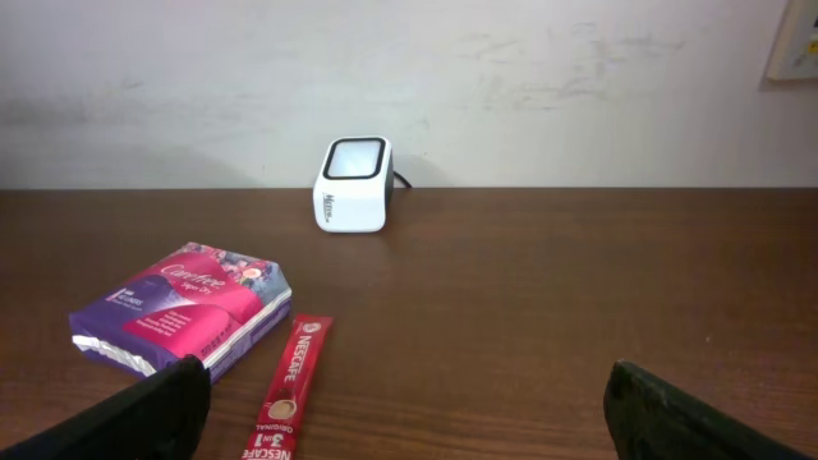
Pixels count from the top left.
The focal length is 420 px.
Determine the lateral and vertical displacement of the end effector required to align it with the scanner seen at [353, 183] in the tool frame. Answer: 2.6 inches left / 3.5 inches down
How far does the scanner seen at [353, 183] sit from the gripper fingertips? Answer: 16.8 inches
